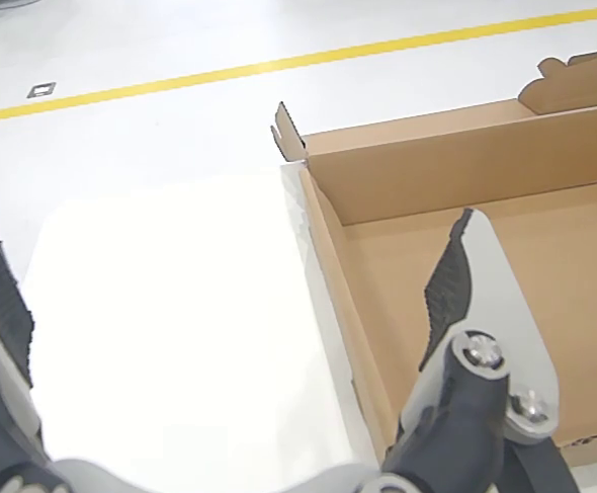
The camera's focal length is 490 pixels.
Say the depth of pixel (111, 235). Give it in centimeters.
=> 42.3cm.
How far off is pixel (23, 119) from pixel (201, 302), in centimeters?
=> 194.6cm.
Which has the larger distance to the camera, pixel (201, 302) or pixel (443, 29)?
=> Pixel (443, 29).
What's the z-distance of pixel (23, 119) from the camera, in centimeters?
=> 187.3cm.
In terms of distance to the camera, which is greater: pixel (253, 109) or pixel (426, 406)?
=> Pixel (253, 109).
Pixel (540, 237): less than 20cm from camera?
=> No.
